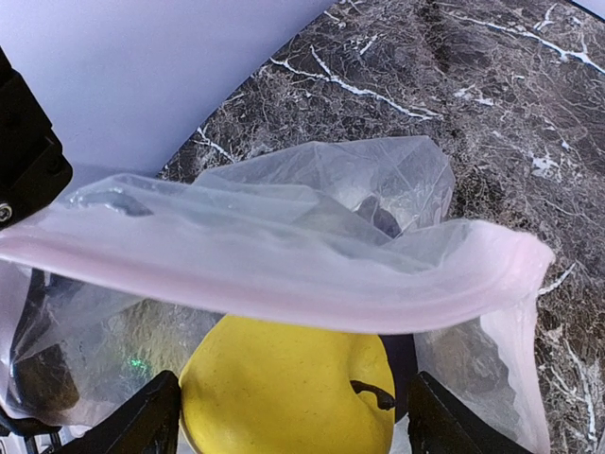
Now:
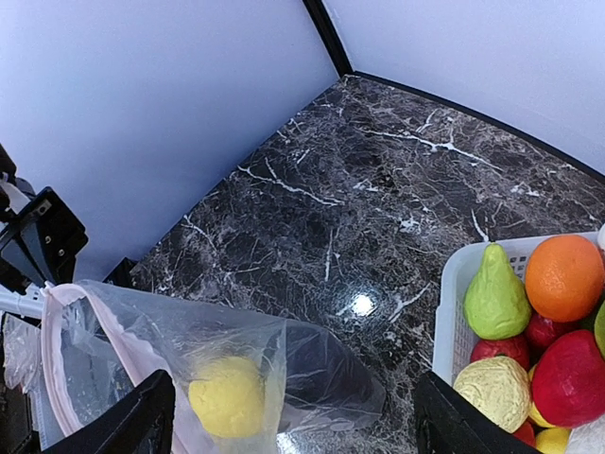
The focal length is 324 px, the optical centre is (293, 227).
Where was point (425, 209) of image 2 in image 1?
[565, 145]
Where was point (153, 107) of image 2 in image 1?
out of view
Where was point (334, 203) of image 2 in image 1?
[427, 116]
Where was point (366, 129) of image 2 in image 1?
[460, 14]
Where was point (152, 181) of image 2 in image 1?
[151, 85]
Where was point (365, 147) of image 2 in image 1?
[463, 38]
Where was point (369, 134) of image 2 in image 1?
[465, 22]
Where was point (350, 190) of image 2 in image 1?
[450, 99]
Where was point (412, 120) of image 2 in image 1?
[525, 12]
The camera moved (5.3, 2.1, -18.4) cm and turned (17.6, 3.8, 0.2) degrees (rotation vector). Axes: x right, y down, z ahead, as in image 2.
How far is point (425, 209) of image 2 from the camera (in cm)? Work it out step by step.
Same point in image 1: (565, 145)
Lens distortion: too large to triangulate
Estimated depth: about 43.9 cm
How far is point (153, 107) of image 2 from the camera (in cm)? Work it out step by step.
Same point in image 1: out of view, so can't triangulate
Estimated depth: about 57.0 cm
